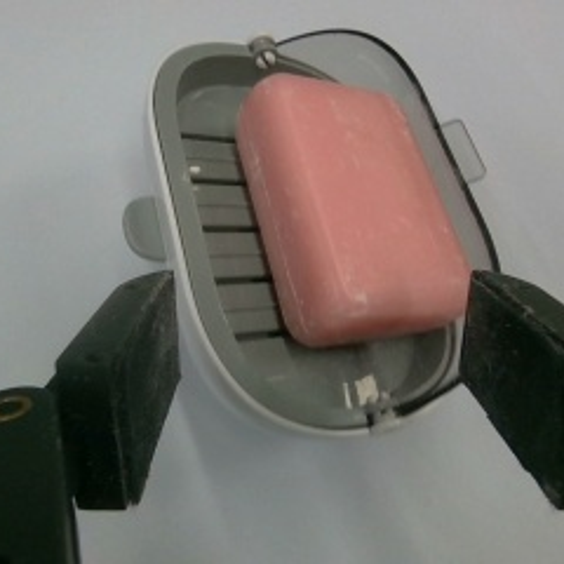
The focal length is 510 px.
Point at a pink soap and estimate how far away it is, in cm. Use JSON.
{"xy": [363, 250], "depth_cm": 12.7}
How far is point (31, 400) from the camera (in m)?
0.067
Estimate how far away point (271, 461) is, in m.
0.167
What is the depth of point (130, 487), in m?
0.072
